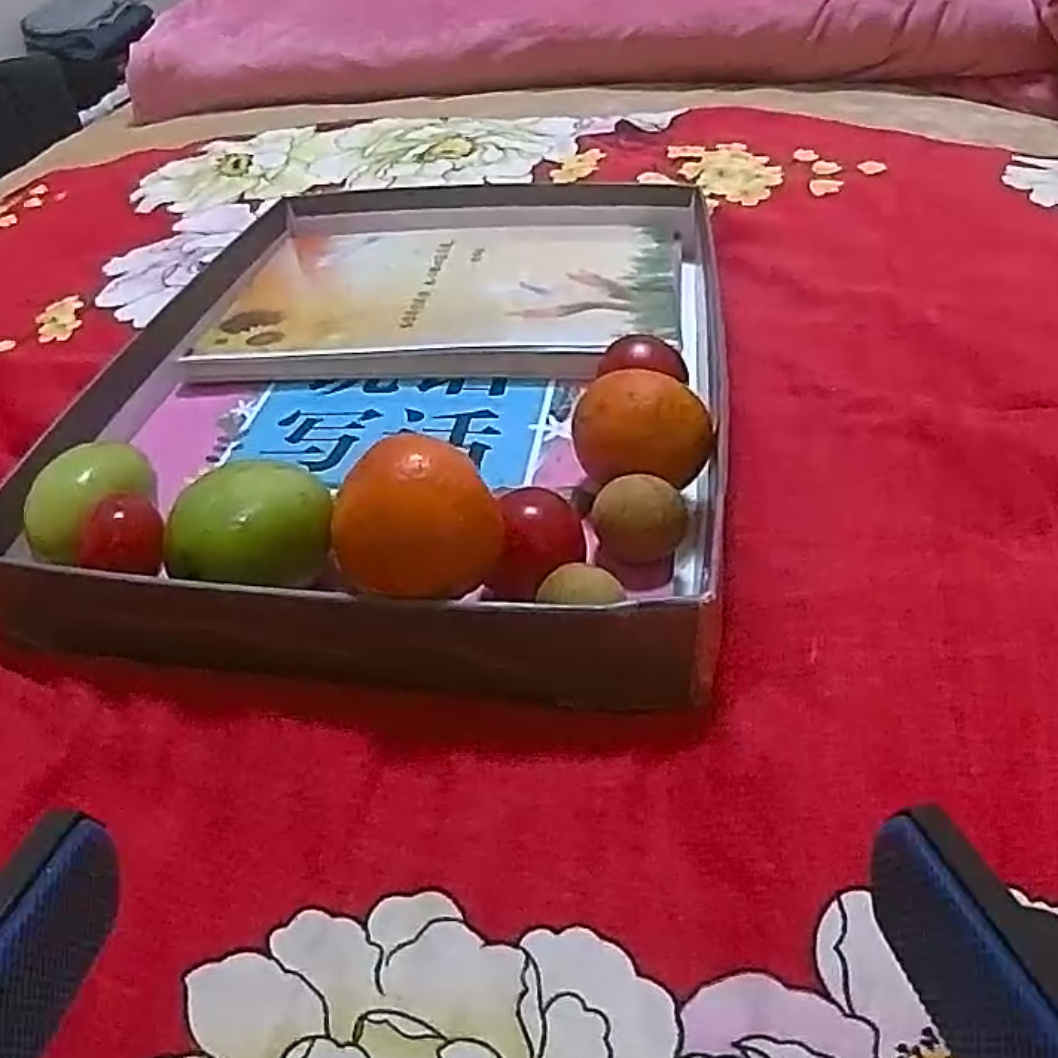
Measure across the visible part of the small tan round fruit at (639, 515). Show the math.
True span ~ 2.5 cm
Endpoints: (639, 473), (639, 564)
Span in the image = 564 - 473 = 91 px
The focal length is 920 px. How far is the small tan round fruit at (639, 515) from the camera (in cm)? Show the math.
Depth = focal length * true span / span in the image = 920 * 2.5 / 91 = 25.3 cm
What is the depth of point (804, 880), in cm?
17.7
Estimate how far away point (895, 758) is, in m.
0.196
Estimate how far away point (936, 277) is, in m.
0.367
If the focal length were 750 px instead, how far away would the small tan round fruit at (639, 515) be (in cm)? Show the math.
Depth = focal length * true span / span in the image = 750 * 2.5 / 91 = 20.6 cm
